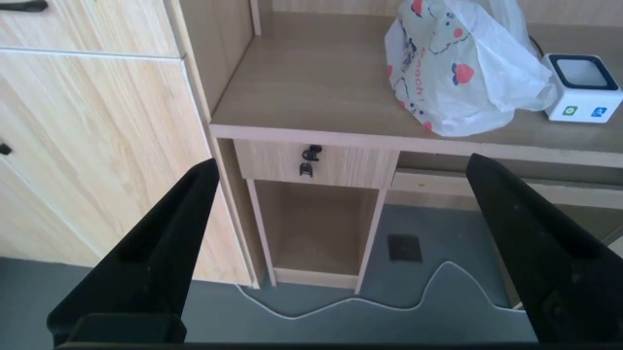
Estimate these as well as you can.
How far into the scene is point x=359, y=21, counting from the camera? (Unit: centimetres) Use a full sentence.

From the viewpoint of this photo, point x=359, y=21 is 74.9 cm away.

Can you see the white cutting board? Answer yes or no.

No.

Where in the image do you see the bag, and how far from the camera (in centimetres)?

x=458, y=68, 41.1 cm

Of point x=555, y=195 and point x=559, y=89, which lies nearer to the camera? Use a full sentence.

Of point x=555, y=195 and point x=559, y=89, the shallower in depth is point x=559, y=89.

